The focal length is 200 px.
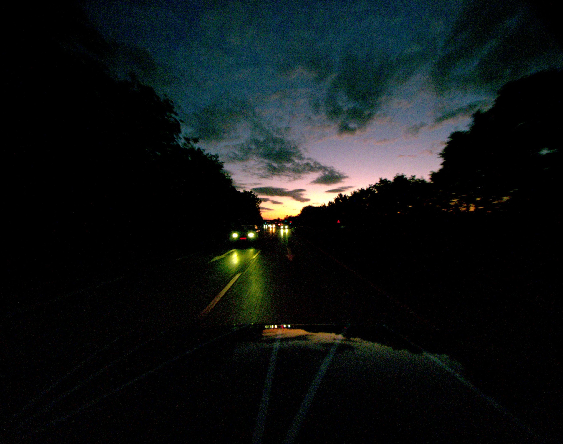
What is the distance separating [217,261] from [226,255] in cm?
185

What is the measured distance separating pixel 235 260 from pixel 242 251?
129 inches

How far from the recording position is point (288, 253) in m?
11.1

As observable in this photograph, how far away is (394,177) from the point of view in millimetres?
31913

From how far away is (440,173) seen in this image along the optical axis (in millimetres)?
19921

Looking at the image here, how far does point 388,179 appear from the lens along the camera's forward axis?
1348 inches

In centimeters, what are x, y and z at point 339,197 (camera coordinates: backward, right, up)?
(-5969, 1707, 801)

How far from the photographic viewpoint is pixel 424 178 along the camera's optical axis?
948 inches

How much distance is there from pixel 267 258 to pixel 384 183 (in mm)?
31690

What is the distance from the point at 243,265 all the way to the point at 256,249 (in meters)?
4.98

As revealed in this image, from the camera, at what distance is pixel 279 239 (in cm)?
2091

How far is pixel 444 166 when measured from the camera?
20752 millimetres

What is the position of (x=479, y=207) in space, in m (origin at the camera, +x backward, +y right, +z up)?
(-18.72, 18.67, 1.56)

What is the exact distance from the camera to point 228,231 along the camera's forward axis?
131 feet

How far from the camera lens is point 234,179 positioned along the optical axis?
3780cm

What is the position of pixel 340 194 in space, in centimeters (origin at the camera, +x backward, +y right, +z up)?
(-5967, 1747, 908)
